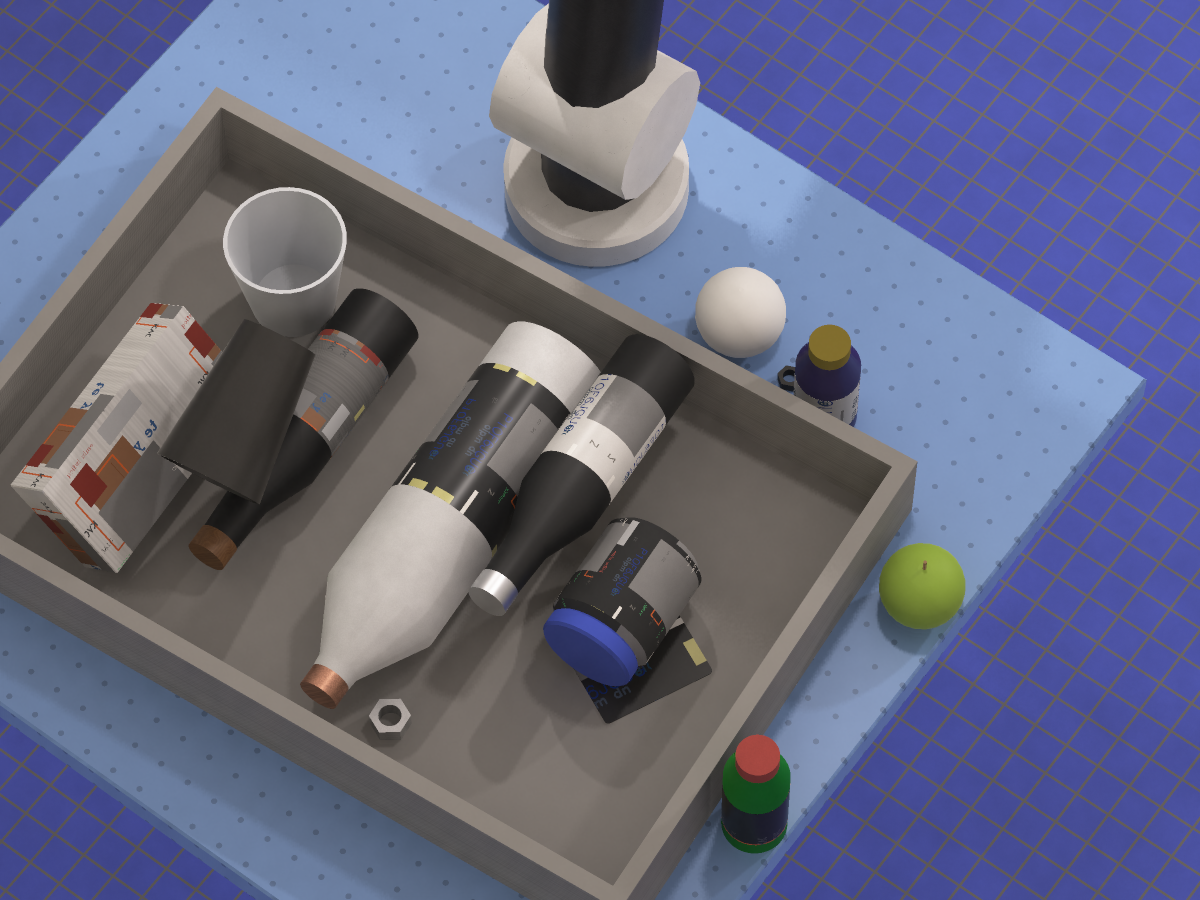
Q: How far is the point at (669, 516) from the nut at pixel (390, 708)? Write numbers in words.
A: twenty-five centimetres
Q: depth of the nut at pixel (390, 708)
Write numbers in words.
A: three hundred six centimetres
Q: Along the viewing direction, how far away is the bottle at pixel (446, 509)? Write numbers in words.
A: three hundred four centimetres
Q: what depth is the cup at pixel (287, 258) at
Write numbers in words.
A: three hundred twenty-three centimetres
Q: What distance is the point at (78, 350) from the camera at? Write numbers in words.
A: three hundred twenty centimetres
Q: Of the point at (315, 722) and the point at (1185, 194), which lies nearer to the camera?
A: the point at (315, 722)
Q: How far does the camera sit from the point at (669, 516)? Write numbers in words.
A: three hundred fourteen centimetres
